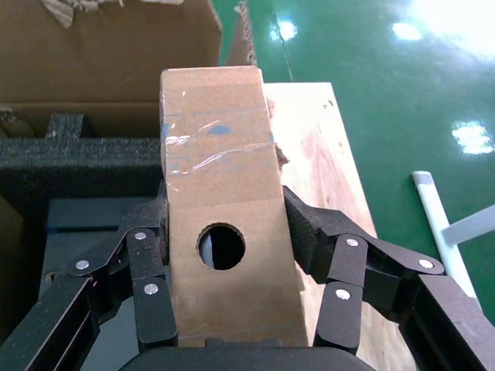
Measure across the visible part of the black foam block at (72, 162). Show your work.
True size ≈ 11.0 cm
Edge pixels: (60, 114), (82, 197)
Size in the image = √((82 − 60)² + (197 − 114)²) = 86 px
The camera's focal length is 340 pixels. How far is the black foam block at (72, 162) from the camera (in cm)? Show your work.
Distance = focal length × true size / size in the image = 340 × 11.0 / 86 = 43.5 cm
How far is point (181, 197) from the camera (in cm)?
14.3
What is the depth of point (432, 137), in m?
1.419
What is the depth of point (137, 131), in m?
0.479
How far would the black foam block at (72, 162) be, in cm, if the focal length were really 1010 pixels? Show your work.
Distance = focal length × true size / size in the image = 1010 × 11.0 / 86 = 129.2 cm
